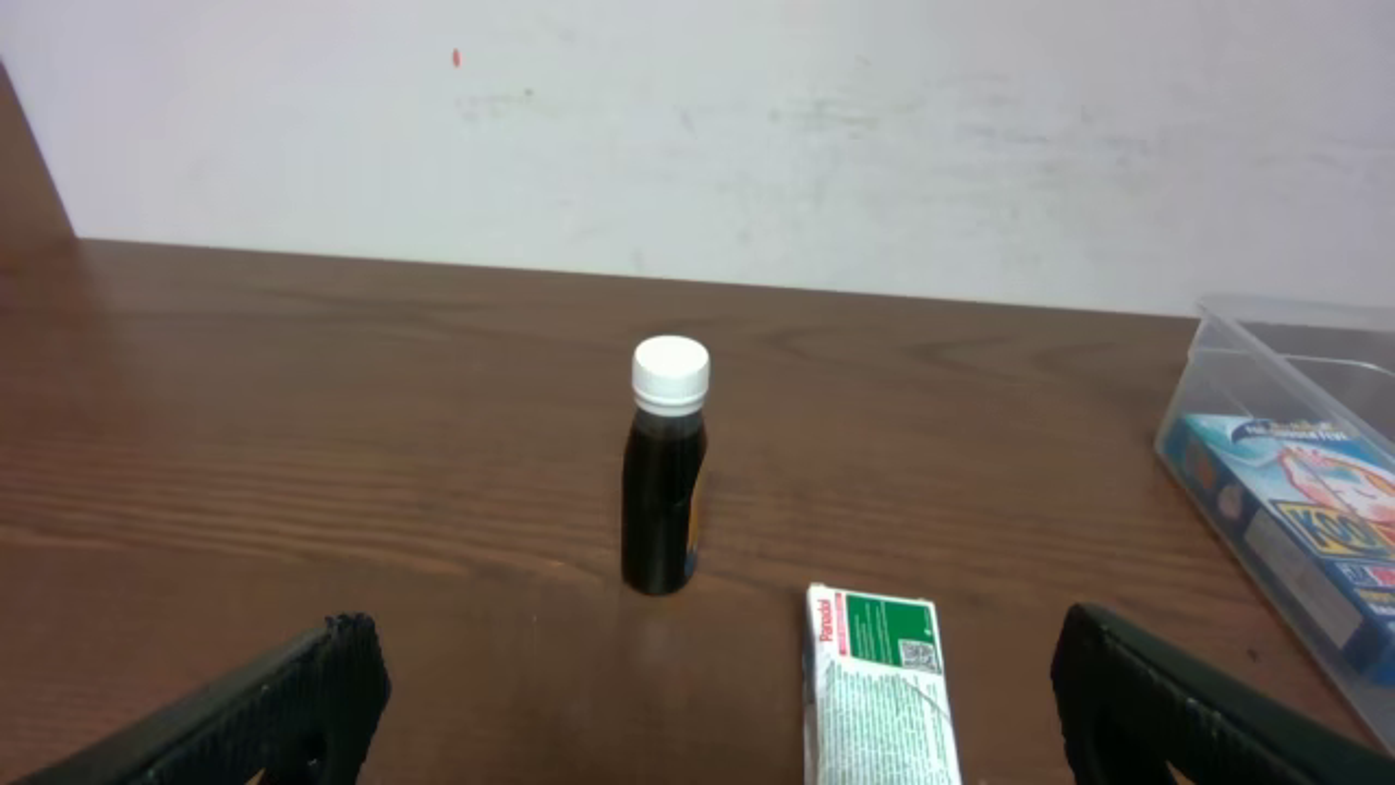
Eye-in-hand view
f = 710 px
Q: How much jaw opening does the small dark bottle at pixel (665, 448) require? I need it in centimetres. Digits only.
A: 3.1
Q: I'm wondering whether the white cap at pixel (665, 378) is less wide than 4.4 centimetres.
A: yes
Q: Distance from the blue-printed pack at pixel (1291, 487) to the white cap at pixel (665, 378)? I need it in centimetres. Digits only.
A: 30.9
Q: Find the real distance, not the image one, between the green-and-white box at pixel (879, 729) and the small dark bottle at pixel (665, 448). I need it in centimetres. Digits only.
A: 12.5
